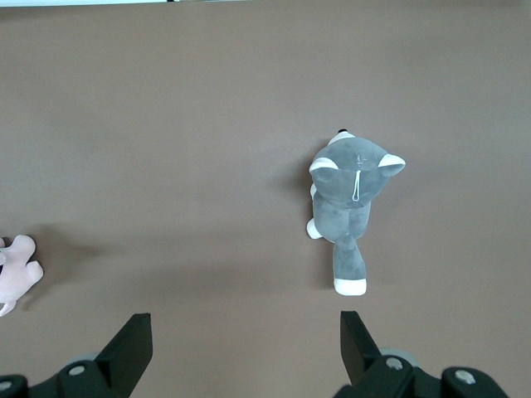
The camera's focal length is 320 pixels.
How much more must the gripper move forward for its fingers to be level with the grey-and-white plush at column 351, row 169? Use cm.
roughly 30.8 centimetres

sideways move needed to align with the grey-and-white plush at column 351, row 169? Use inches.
right by 5.3 inches

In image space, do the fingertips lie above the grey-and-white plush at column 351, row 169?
no

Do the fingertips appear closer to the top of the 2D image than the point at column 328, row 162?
no

